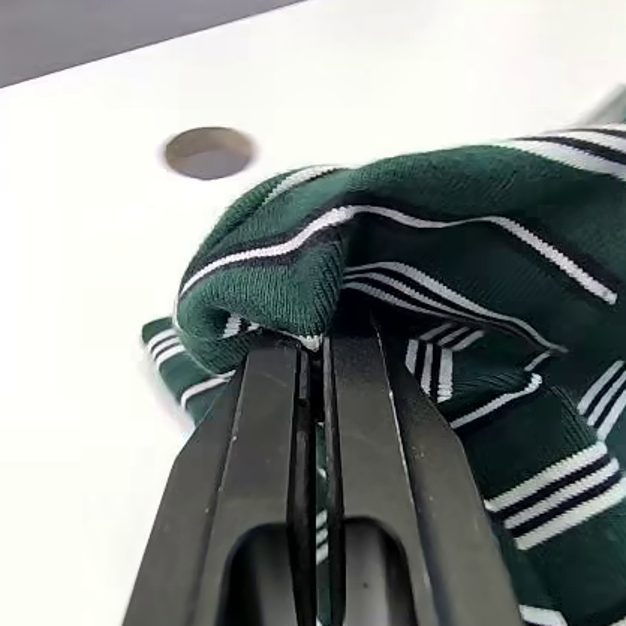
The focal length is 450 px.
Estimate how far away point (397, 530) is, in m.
0.053
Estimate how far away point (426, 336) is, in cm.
9.8
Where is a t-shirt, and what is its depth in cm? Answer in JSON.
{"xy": [497, 246], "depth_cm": 8.3}
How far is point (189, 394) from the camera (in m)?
0.161
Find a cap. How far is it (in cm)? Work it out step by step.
Location: (207, 152)
Opposite edges: (162, 154), (256, 154)
Apparent size = 256 − 162 = 94 px
Physical size ≈ 5.9 cm
Depth = focal length × physical size / apparent size = 450 × 5.9 / 94 = 28.2 cm
